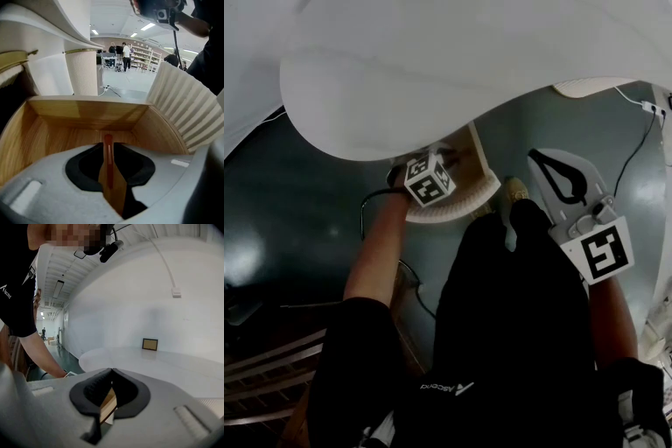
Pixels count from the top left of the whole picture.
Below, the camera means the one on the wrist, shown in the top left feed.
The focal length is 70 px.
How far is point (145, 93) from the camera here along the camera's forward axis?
53.52 inches

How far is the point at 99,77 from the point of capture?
4.331 feet

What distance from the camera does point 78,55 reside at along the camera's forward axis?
0.341 metres

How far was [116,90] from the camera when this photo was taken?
1.289m

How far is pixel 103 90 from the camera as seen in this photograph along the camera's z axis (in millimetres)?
1236

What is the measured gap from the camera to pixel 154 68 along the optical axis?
3638mm

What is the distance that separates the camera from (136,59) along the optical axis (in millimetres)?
3855

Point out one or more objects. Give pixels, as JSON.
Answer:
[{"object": "drawer", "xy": [78, 111]}, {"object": "ribbed table leg", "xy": [84, 72]}, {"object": "thin red makeup stick", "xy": [109, 158]}]
